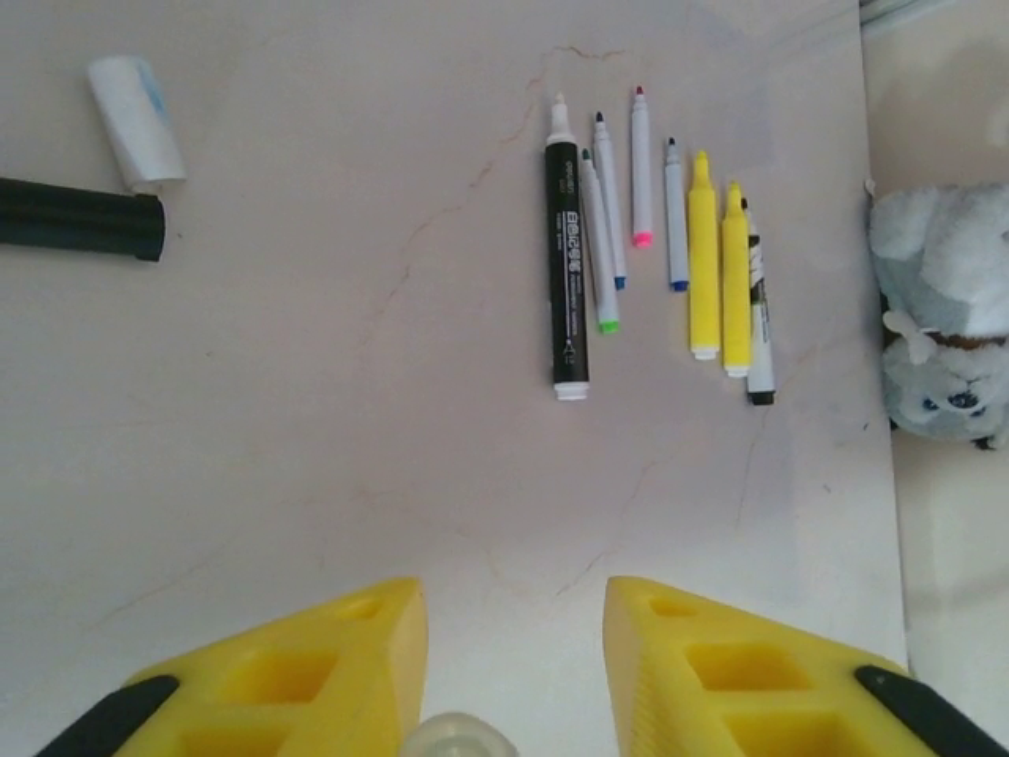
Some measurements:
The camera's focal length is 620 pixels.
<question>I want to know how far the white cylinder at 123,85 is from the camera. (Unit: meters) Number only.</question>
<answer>0.155</answer>
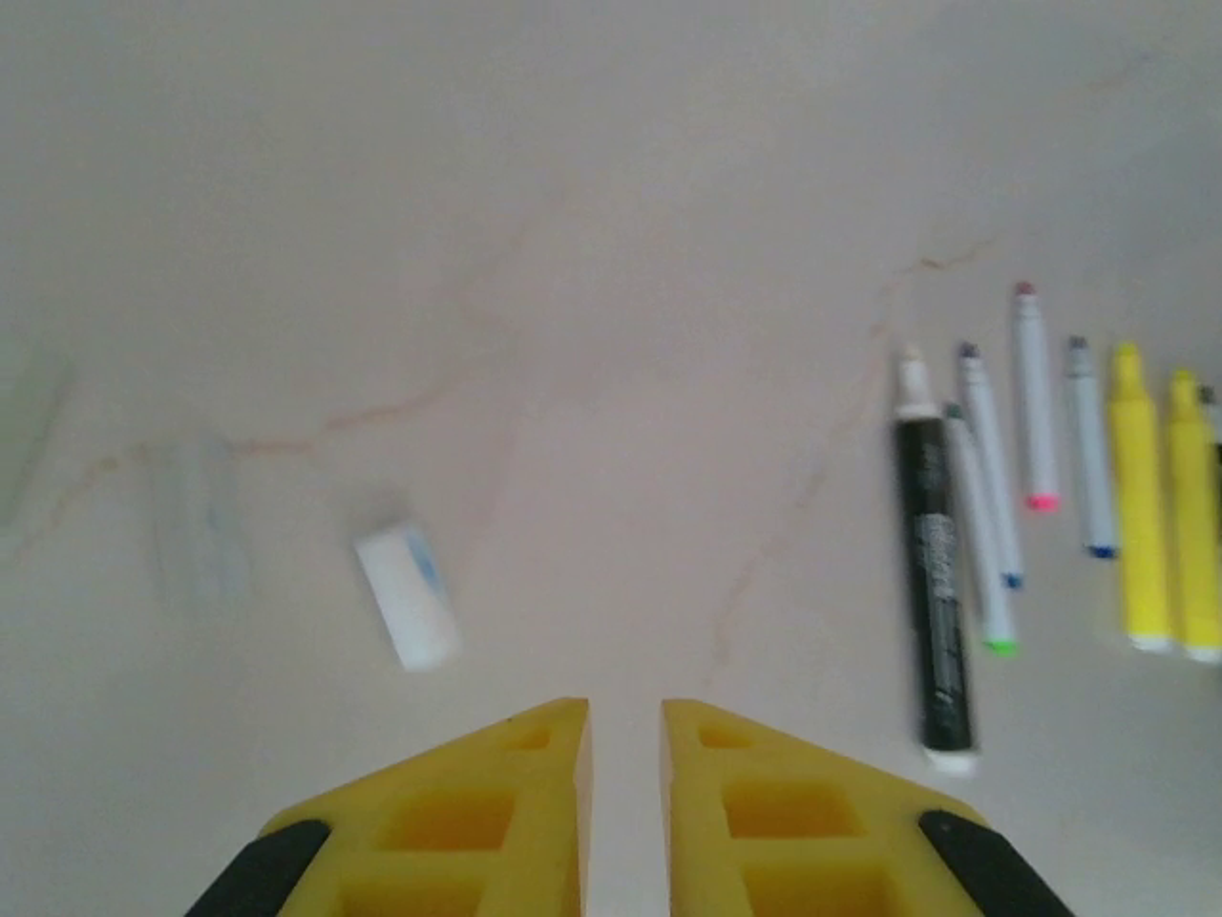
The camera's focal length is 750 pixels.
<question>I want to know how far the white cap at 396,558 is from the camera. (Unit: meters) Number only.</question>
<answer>0.166</answer>
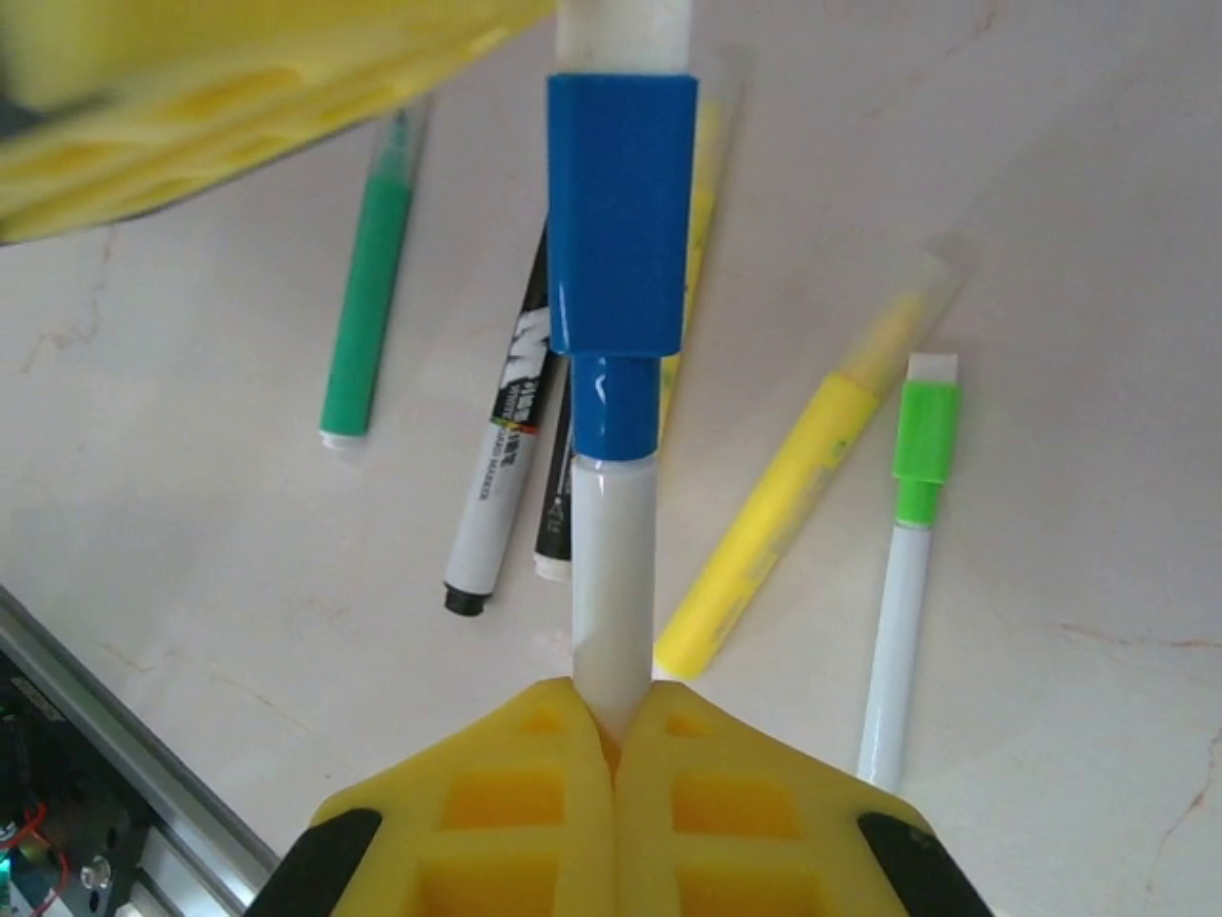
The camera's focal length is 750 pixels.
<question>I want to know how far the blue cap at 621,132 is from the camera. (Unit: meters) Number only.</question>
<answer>0.066</answer>
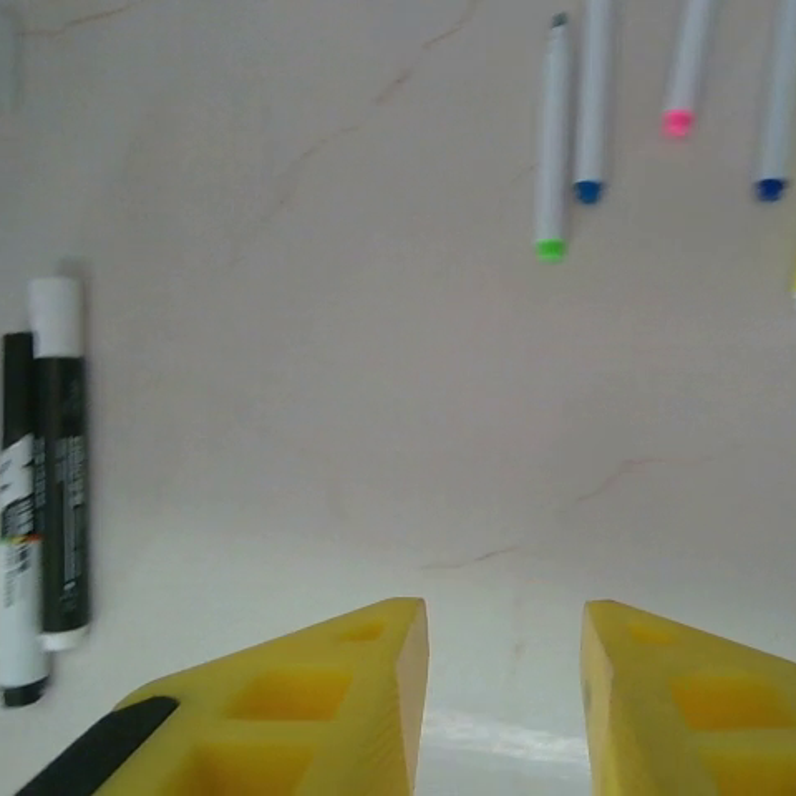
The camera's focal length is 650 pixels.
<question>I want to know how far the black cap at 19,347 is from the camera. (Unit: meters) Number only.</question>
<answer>0.253</answer>
